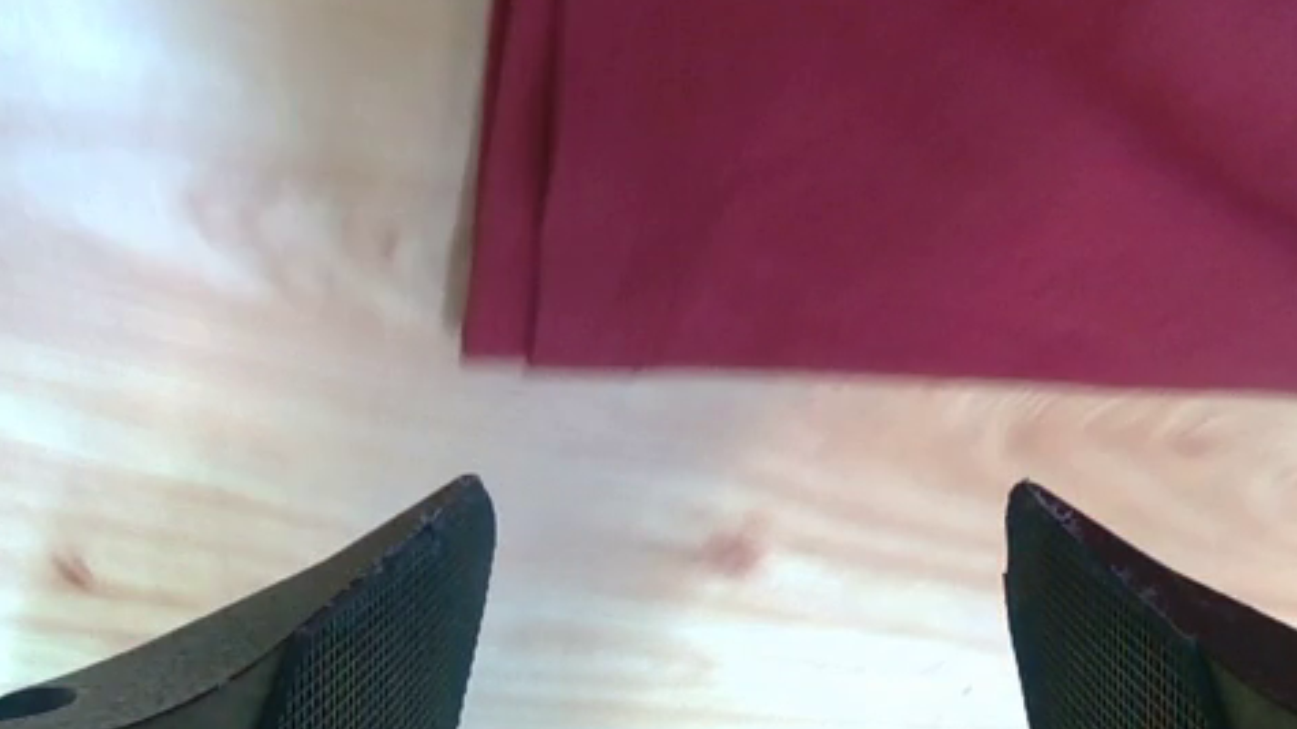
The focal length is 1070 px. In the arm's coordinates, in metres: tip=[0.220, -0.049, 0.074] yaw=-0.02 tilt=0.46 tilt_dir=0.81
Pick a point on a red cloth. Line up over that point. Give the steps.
Red cloth: pixel (1145, 42)
Where the gripper would land: (636, 302)
Offset right in the image ~ 0.104 m
Offset up in the image ~ 0.042 m
Image right, in the arm's axes = (cos(yaw), sin(yaw)) = (cos(-0.02), sin(-0.02)) = (1.000, -0.020)
Image up, in the arm's axes = (-sin(yaw), cos(yaw)) = (0.020, 1.000)
Move = offset right * image right + offset up * image up = 0.104 * (1.000, -0.020) + 0.042 * (0.020, 1.000) = (0.105, 0.040) m
Goal = tip + move = (0.220, -0.049) + (0.105, 0.040) = (0.325, -0.009) m
Distance to move = sqrt(0.105**2 + 0.040**2) = 0.112 m
Already lined up (within 0.02 m)? 0.112 >= 0.02, so no
